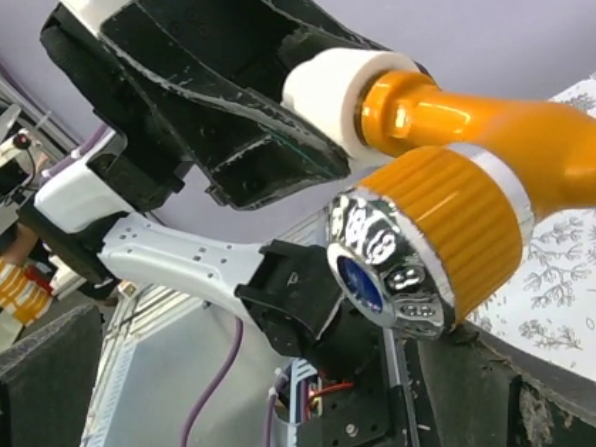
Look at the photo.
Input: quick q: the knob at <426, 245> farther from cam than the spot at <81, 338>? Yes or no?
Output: No
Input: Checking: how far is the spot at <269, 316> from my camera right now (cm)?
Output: Depth: 46.6 centimetres.
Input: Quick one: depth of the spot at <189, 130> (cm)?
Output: Roughly 23.8 centimetres.
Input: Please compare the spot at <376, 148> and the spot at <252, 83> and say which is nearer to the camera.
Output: It looks like the spot at <376, 148> is nearer.
